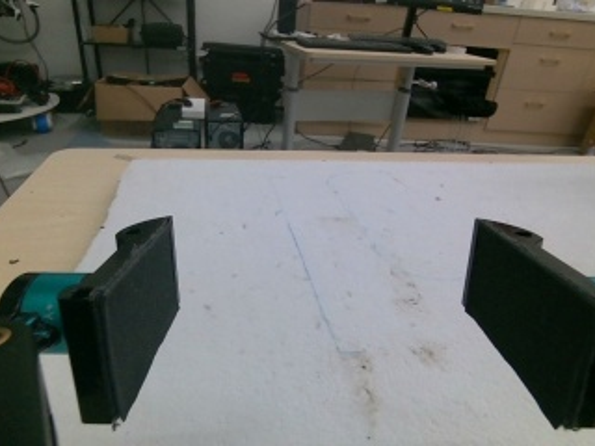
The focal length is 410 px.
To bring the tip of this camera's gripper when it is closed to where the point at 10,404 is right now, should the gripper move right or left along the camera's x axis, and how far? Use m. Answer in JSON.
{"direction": "left", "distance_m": 0.040}

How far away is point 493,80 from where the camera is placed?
2.681 metres

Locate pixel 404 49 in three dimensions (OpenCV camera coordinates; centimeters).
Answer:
(41.7, -67.9, 158.6)

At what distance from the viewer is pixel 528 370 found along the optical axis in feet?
0.273

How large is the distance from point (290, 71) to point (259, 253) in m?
1.649

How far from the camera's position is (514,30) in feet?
8.281

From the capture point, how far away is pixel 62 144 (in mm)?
2208

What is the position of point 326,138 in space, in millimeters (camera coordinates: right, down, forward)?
(186, -551, 2638)

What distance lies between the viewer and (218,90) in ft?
8.914

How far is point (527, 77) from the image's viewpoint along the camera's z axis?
2.684 metres

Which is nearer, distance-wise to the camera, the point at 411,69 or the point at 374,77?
the point at 411,69

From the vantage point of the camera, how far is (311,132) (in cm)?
269.1

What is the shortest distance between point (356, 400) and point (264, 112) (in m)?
2.771

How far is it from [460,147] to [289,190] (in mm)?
2671

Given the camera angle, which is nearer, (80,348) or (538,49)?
(80,348)

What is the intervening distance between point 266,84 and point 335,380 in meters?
2.733

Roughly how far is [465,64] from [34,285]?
67.25 inches

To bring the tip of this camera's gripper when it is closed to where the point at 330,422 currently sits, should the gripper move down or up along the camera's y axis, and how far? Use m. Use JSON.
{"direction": "down", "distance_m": 0.073}

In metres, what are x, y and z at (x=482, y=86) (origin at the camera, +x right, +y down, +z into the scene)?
(1.221, -0.904, 2.699)

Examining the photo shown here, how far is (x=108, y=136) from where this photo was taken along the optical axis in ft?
7.773

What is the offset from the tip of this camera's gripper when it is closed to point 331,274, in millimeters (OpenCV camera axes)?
(16, 24, 137)

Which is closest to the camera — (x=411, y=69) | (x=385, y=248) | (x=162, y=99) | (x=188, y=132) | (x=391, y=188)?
(x=385, y=248)

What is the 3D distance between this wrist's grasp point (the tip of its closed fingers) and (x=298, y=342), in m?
0.100

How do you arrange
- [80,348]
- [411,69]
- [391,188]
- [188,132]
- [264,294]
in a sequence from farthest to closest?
1. [411,69]
2. [188,132]
3. [391,188]
4. [264,294]
5. [80,348]

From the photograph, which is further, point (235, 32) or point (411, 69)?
point (235, 32)

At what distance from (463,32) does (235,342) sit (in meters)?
2.812

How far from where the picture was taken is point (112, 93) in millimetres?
2278
